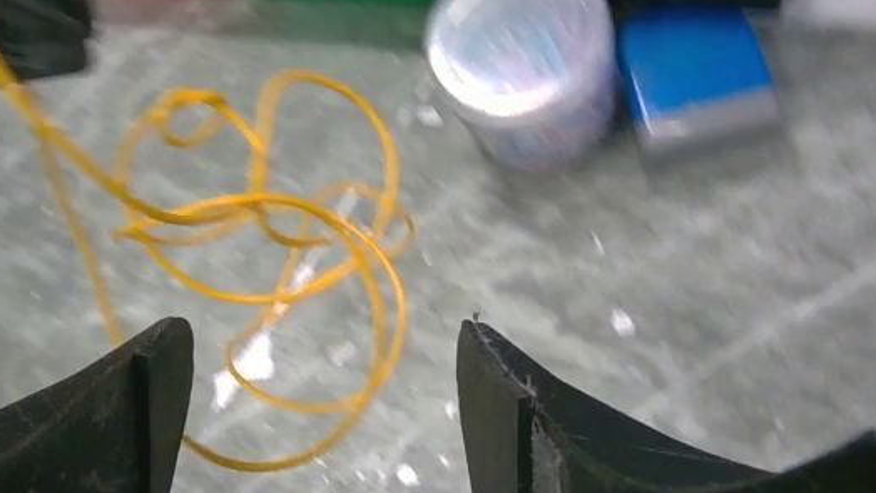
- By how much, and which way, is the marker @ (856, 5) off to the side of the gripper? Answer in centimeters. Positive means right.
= +17.1
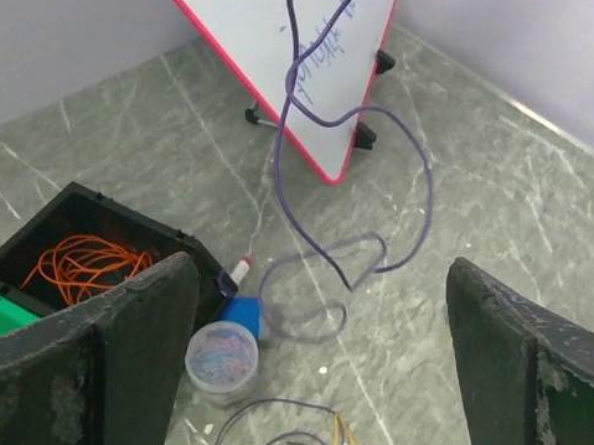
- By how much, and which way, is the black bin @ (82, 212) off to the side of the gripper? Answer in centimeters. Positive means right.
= -24.4
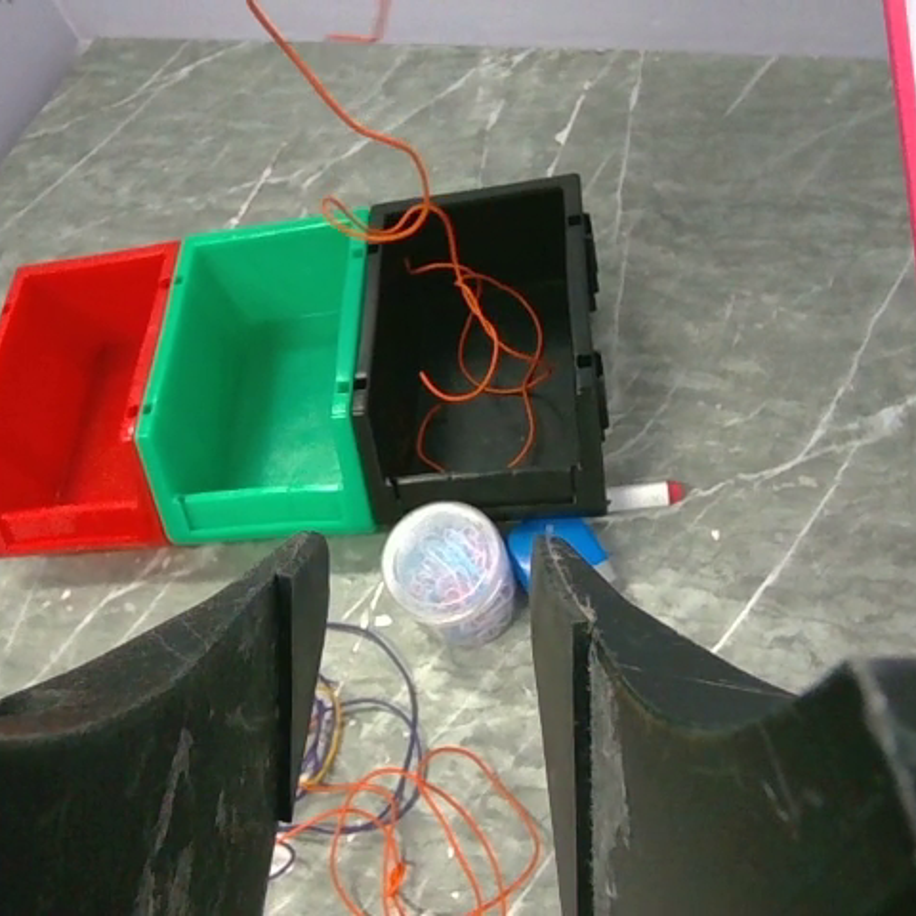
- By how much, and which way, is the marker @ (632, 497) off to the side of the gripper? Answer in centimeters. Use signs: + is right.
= +9.5
